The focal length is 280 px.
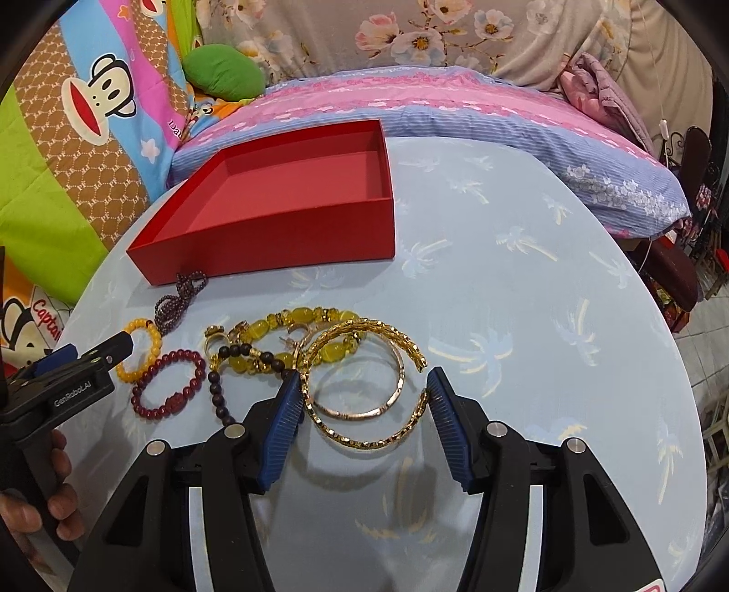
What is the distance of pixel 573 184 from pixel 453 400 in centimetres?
53.1

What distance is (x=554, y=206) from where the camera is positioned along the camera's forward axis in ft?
0.781

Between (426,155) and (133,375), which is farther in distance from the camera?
(426,155)

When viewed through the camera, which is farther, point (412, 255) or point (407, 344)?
point (412, 255)

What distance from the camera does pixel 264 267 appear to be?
208mm

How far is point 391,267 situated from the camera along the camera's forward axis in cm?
19.9

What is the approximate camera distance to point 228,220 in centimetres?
27.3

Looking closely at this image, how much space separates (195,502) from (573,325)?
257 millimetres

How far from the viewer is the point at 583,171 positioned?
361 mm

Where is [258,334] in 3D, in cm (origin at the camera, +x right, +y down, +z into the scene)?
(-6.9, 1.7, 17.2)

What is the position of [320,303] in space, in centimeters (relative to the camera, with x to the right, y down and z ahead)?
(-3.0, -0.2, 18.6)

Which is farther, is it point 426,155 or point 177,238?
point 426,155

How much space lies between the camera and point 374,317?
17.4 cm

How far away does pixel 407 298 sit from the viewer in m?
0.181

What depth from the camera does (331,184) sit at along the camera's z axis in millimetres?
292

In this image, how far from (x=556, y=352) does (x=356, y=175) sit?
0.271 meters

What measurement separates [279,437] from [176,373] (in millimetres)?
134

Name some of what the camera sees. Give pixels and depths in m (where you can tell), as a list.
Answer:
- dark red bead bracelet [168,387]
- empty red box [291,227]: 0.179 m
- small purple bead strand [180,296]
- yellow bead bracelet [157,337]
- light blue palm-print tablecloth [523,296]: 0.171 m
